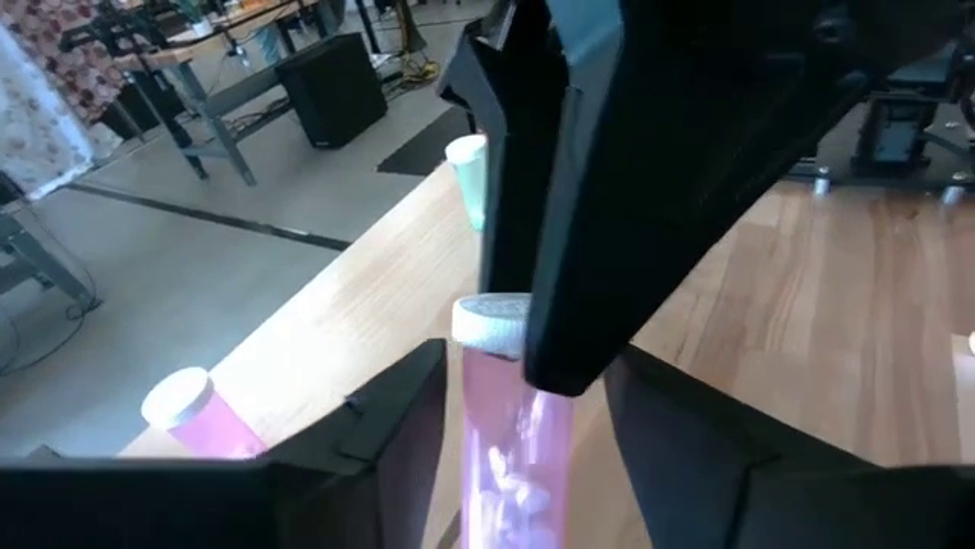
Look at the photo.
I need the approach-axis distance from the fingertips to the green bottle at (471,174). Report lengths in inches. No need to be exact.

roughly 9 inches

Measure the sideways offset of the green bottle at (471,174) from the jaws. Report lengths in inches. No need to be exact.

left: 1 inch

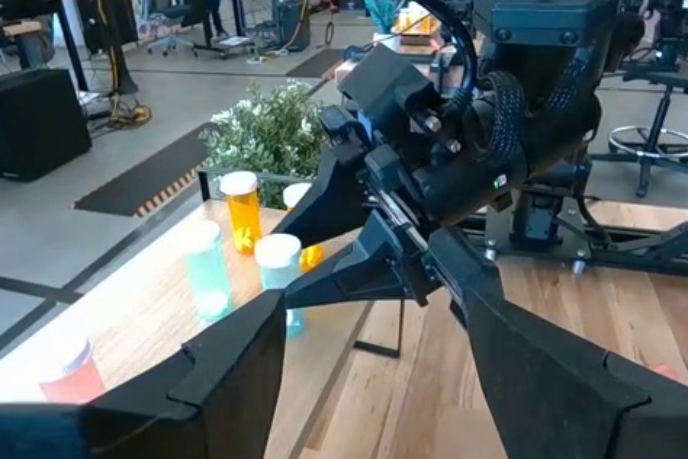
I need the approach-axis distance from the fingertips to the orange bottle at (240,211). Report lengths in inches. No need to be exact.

roughly 10 inches

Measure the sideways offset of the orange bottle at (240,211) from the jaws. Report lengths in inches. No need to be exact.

left: 4 inches

